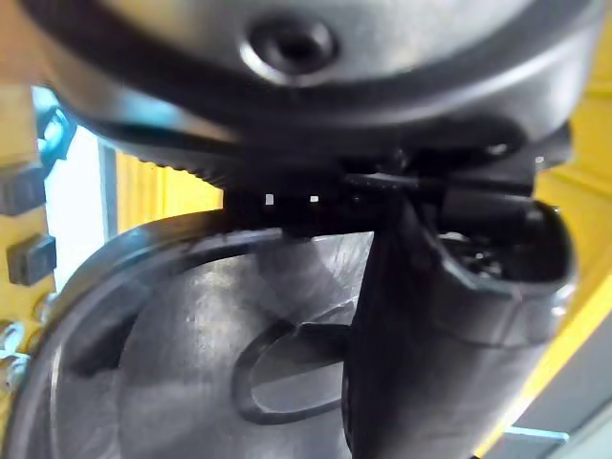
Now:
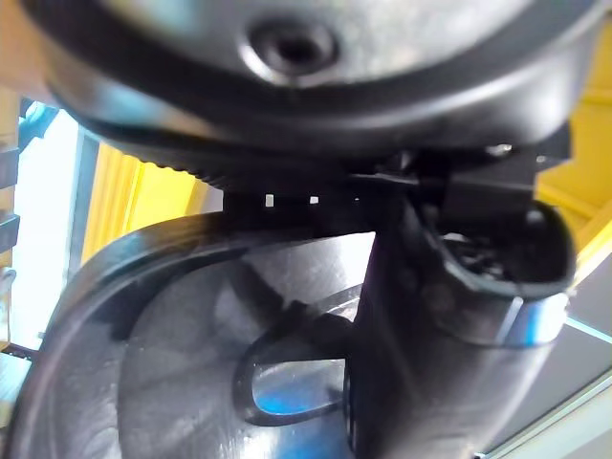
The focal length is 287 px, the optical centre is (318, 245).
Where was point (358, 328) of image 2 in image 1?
on the gripper
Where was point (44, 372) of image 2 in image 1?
moved
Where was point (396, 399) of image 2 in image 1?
on the gripper
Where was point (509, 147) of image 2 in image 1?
moved
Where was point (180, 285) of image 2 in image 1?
moved
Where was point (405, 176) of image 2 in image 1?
on the gripper
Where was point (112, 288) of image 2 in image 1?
moved
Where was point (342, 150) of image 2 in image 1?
on the gripper
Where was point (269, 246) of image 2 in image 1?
moved
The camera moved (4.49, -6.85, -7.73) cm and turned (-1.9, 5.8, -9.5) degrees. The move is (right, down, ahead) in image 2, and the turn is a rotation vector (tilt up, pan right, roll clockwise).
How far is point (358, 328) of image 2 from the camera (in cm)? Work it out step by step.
Same point in image 1: it moves with the camera, so can't triangulate
Estimated depth ≈ 8.9 cm
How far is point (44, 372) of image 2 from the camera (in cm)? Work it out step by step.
Same point in image 1: it moved, so can't triangulate
Estimated depth ≈ 7.7 cm
